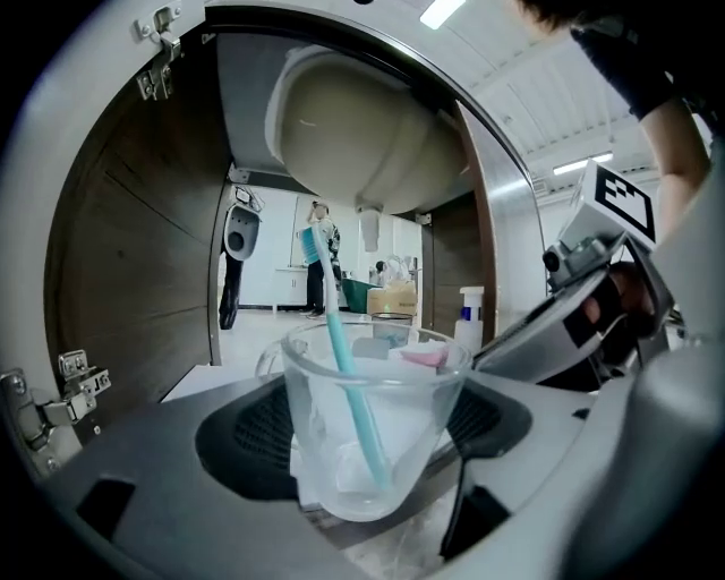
Work out how far the spot at pixel (252, 278) is from the camera's viewpoint. Use m. A rough figure will do. Use a full sentence.
The spot at pixel (252, 278) lies at roughly 3.0 m from the camera.

How far is it from the spot at pixel (454, 213) over to the spot at pixel (252, 278) in m? A rough figure will do. Use a full sentence.
The Euclidean distance from the spot at pixel (454, 213) to the spot at pixel (252, 278) measures 3.5 m.

Which is further off, the spot at pixel (262, 253) or the spot at pixel (454, 213)? Use a full sentence.
Of the spot at pixel (262, 253) and the spot at pixel (454, 213), the more distant from the viewpoint is the spot at pixel (262, 253).

Please identify which of the spot at pixel (269, 333) and the spot at pixel (363, 286) is nearest the camera. Use a full sentence.
In this photo, of the spot at pixel (269, 333) and the spot at pixel (363, 286), the one closer to the camera is the spot at pixel (269, 333).

Of the spot at pixel (477, 310) and the spot at pixel (487, 224), which has the smaller depth? Use a full sentence.
Of the spot at pixel (477, 310) and the spot at pixel (487, 224), the camera is closer to the spot at pixel (487, 224).

